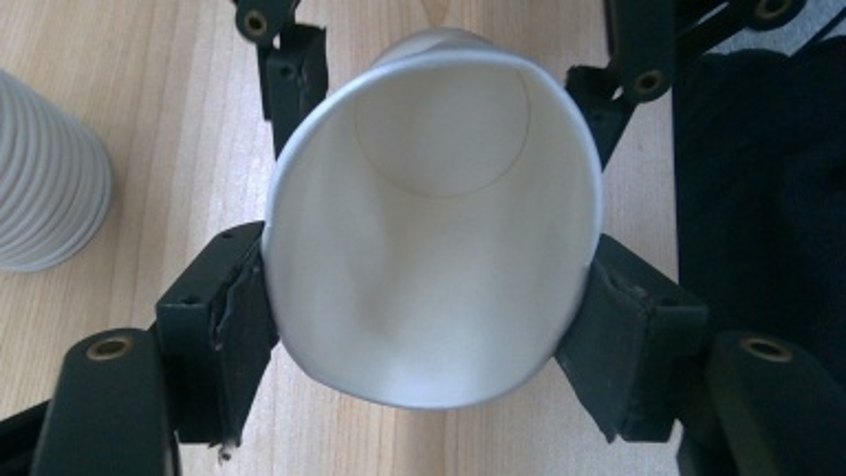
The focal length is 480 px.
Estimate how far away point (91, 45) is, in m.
0.22
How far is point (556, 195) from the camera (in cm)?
9.5
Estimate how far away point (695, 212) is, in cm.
23.7
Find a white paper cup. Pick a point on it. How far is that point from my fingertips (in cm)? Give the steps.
Where the fingertips would meet: at (421, 273), depth ≈ 11.2 cm
White paper cup: at (435, 212), depth ≈ 12.7 cm
Forward = object depth − fingertip depth = 12.7 − 11.2 = 1.5 cm
Right of the fingertips ≈ 0.5 cm
Down from the fingertips ≈ -1.6 cm
Distance = √(forward² + right² + down²) = √(1.5² + 0.5² + (-1.6)²) = 2.2 cm
